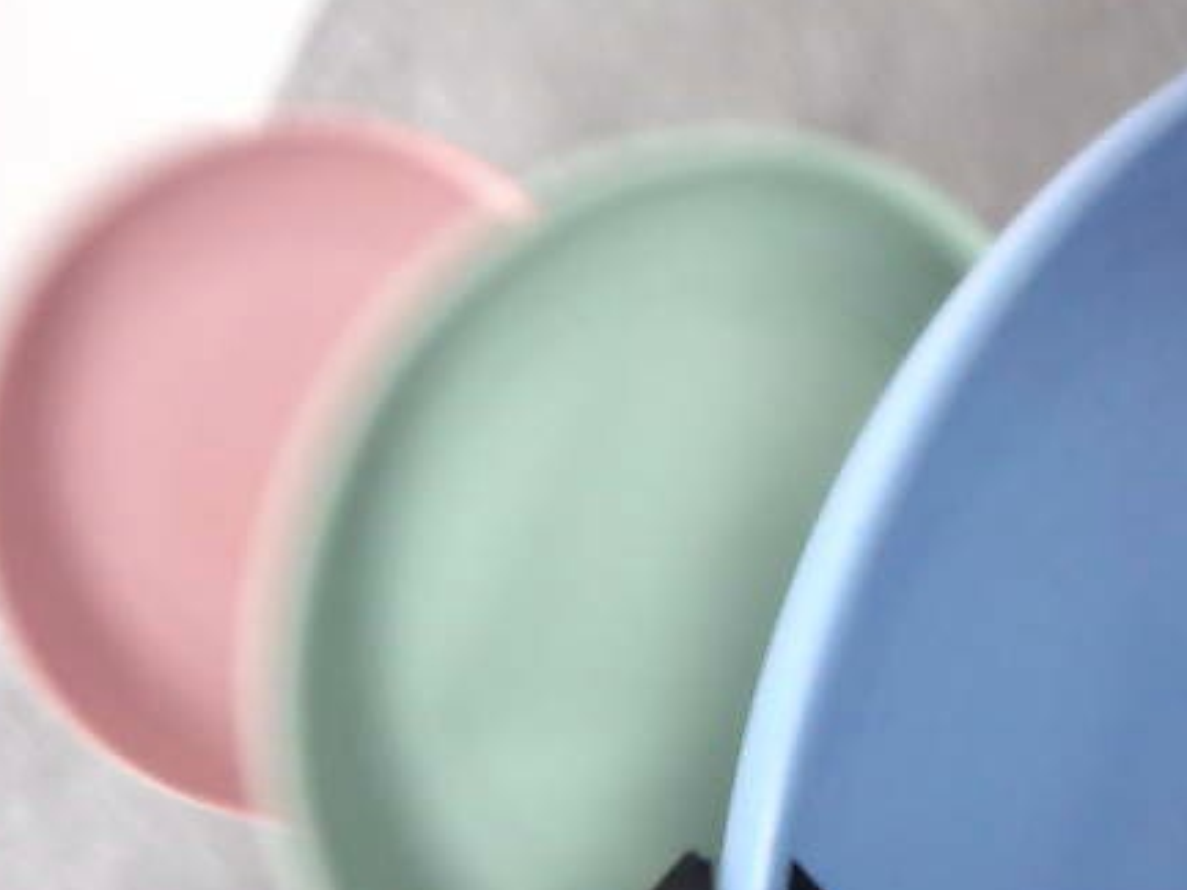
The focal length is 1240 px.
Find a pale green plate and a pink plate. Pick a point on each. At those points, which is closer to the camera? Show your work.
Pale green plate: at (559, 520), depth ≈ 22.9 cm
Pink plate: at (155, 369), depth ≈ 34.1 cm
Compare the depths: 22.9 < 34.1
Closer: pale green plate
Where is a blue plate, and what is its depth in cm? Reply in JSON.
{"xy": [1169, 723], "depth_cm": 16.8}
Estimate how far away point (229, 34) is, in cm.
78.4
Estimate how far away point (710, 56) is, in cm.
54.1
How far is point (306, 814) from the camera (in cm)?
20.4
